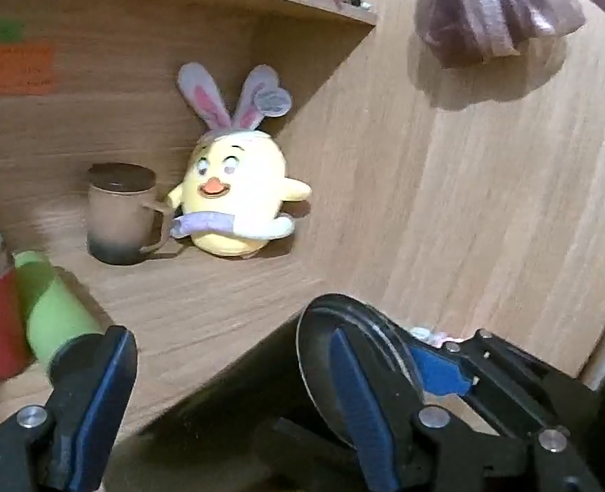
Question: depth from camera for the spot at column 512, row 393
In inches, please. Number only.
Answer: 5.9

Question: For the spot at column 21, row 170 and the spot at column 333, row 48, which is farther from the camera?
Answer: spot at column 333, row 48

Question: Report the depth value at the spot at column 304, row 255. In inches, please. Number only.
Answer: 25.2

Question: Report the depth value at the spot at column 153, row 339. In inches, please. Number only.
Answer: 16.0

